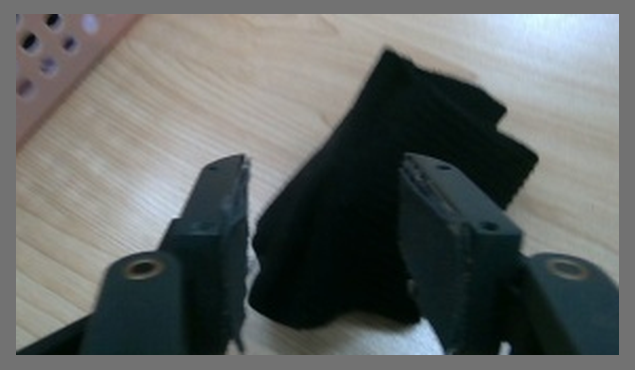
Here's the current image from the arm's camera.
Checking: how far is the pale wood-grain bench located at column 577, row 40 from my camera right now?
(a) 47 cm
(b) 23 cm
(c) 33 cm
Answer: b
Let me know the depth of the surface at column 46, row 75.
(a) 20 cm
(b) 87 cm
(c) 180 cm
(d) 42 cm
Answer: a
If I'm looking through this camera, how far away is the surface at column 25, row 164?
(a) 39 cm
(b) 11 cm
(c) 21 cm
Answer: c
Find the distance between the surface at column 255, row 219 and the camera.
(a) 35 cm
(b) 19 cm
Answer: b
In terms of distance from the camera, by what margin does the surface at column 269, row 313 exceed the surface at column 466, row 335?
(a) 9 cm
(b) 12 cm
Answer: a
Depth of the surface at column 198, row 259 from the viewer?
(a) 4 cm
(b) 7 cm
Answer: b
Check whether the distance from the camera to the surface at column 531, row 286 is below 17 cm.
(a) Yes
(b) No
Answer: a
